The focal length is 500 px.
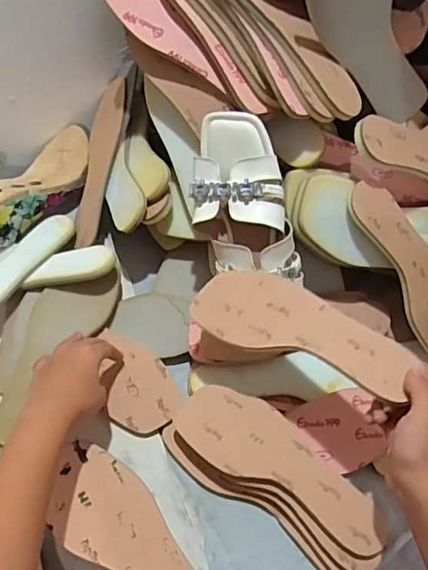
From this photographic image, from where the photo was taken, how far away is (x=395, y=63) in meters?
0.547

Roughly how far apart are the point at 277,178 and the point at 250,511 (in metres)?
0.361

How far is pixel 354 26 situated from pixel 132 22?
0.772ft

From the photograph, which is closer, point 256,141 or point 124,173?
point 256,141

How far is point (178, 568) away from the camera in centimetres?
44.9

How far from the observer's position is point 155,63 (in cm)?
58.1

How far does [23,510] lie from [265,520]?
0.883ft

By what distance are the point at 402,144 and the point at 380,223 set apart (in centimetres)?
9.0

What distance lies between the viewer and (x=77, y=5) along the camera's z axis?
65.2 centimetres

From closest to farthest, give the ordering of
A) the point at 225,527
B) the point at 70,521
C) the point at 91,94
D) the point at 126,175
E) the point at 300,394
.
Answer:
the point at 70,521, the point at 225,527, the point at 300,394, the point at 126,175, the point at 91,94

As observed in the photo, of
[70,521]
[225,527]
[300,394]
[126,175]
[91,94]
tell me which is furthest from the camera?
[91,94]

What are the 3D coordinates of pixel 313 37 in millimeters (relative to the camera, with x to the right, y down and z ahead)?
(100, -247, 512)

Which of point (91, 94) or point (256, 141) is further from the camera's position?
point (91, 94)

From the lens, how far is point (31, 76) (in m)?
0.678

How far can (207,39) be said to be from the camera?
54.3 centimetres

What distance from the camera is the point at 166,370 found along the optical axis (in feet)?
1.923

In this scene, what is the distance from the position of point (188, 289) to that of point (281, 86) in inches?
10.29

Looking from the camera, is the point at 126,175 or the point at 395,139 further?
the point at 126,175

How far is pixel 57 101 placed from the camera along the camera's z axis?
2.361 feet

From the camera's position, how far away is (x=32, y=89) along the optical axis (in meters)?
0.689

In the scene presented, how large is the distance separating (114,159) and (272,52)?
25.5 cm

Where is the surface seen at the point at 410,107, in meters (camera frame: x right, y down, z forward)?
(0.229, -0.206, 0.587)

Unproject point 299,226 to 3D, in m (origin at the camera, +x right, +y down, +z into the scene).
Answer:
(0.094, -0.063, 0.551)
